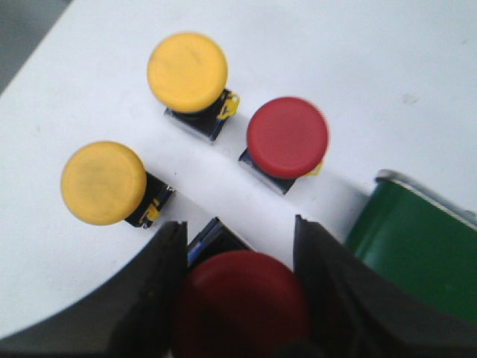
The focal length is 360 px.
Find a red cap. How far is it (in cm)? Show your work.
Pixel: (287, 132)
Edge pixels: (247, 137), (328, 137)
Size in the image = 328 - 247 = 81 px
True size: about 3.8 cm
Distance from the camera = focal length * true size / size in the image = 360 * 3.8 / 81 = 16.9 cm
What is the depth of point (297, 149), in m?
0.171
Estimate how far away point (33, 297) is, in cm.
23.1
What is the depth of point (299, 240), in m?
0.127
